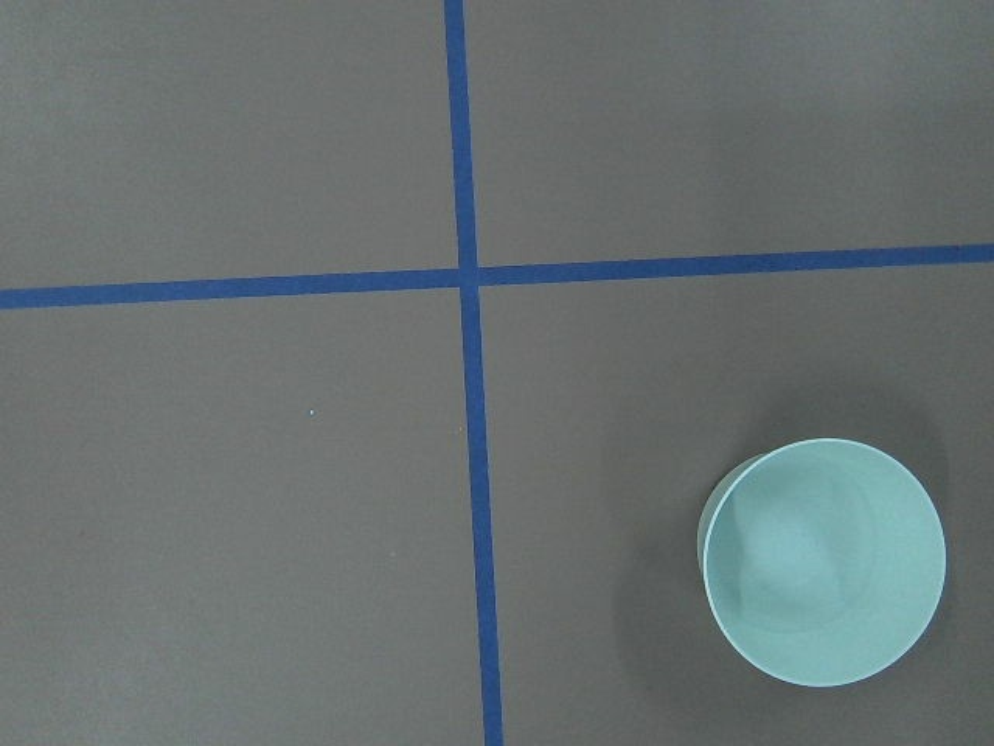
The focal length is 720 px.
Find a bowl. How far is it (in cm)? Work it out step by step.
Position in the image: (822, 558)
Edges: (790, 443), (858, 681)
Size in pixels = sqrt((858 - 790)^2 + (681 - 443)^2) = 248 px
True size: about 12.2 cm
Distance = focal length * true size / size in pixels = 720 * 12.2 / 248 = 35.4 cm
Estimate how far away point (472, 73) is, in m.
0.381
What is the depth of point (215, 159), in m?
0.376
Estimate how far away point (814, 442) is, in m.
0.357
